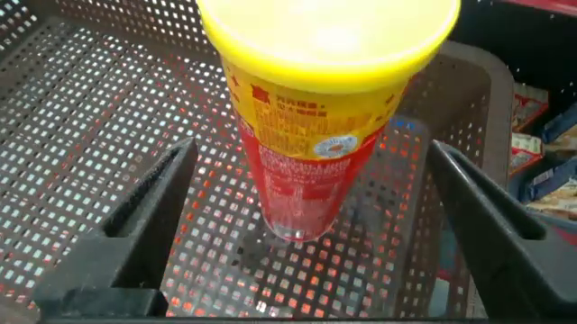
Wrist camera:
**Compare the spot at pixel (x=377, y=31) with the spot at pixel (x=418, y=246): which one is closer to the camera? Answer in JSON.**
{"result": "spot at pixel (x=377, y=31)"}

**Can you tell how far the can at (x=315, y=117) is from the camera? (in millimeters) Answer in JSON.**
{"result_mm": 78}

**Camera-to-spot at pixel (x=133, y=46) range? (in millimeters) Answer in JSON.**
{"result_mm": 341}

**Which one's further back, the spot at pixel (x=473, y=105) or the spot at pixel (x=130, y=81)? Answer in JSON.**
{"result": "spot at pixel (x=130, y=81)"}

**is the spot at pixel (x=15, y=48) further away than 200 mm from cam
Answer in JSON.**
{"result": true}

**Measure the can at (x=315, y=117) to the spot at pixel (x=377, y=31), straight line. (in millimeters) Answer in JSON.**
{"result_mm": 25}

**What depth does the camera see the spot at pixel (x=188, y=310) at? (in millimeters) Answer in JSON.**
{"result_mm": 225}

